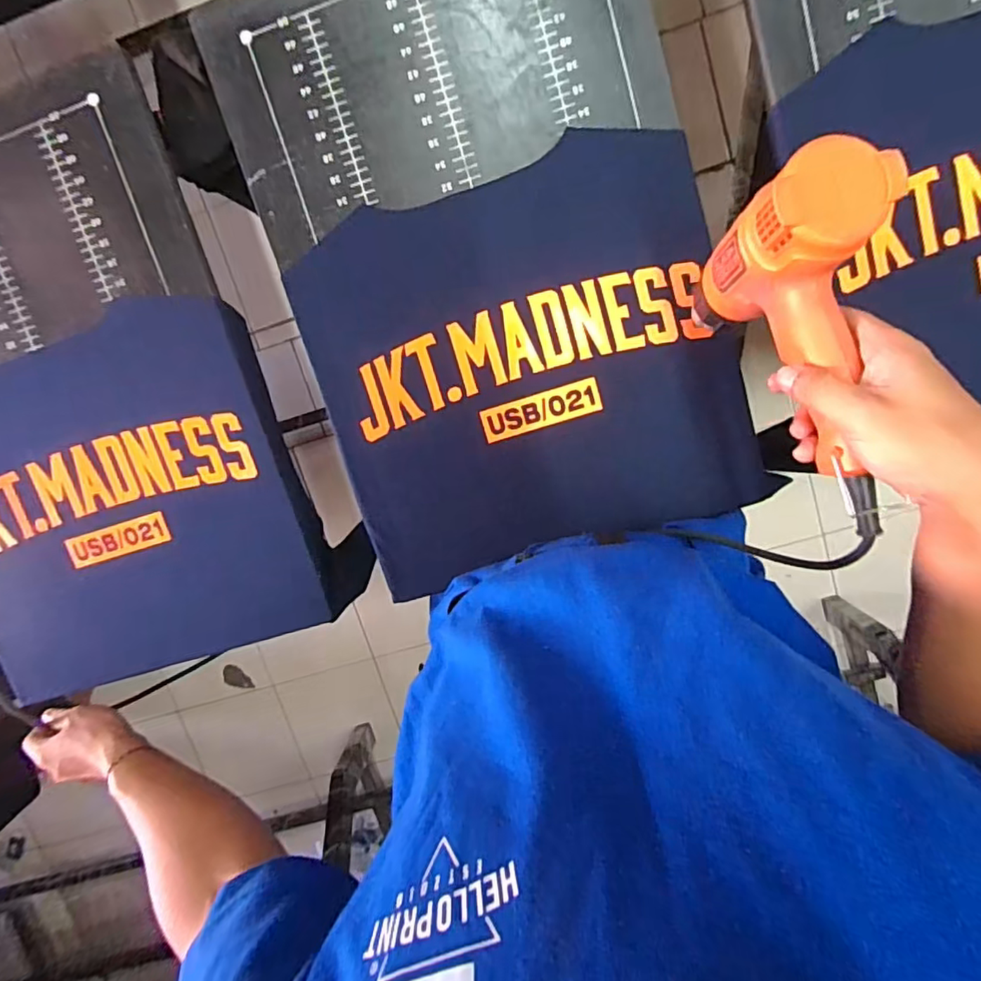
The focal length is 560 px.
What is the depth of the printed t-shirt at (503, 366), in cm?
55.1
